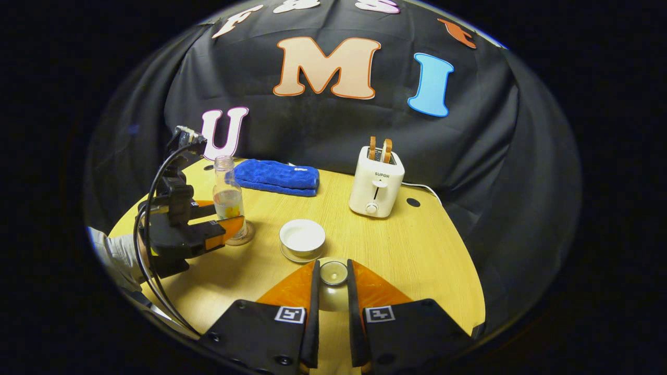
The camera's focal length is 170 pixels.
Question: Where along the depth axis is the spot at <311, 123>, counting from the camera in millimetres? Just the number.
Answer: 609

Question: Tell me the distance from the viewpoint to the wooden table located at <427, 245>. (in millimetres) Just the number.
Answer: 373

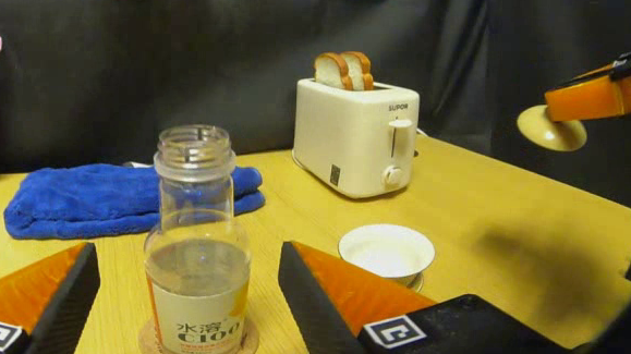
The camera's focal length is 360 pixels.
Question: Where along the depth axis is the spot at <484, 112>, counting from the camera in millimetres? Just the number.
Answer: 772

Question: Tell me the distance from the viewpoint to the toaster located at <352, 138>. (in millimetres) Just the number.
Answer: 453

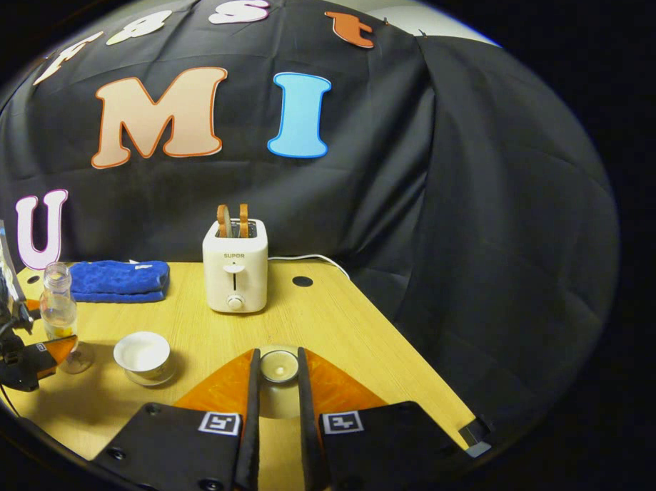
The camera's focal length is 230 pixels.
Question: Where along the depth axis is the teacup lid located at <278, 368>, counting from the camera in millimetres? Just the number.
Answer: 118

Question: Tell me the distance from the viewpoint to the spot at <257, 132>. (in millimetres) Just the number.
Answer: 523

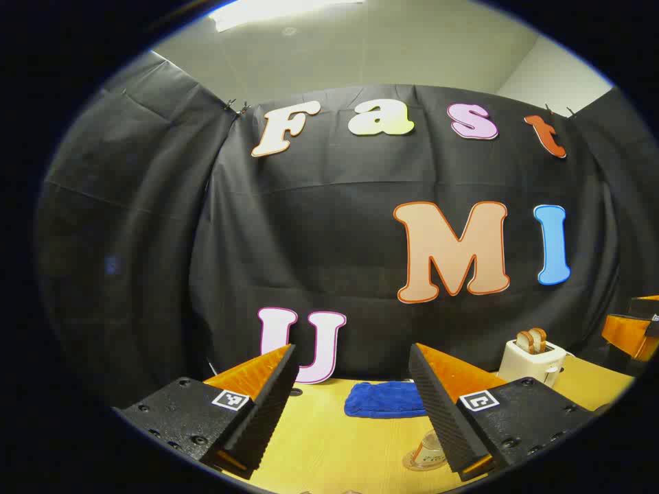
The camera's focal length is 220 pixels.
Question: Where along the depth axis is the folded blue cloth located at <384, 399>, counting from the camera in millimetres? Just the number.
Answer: 404

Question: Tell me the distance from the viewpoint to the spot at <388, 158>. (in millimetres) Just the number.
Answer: 652

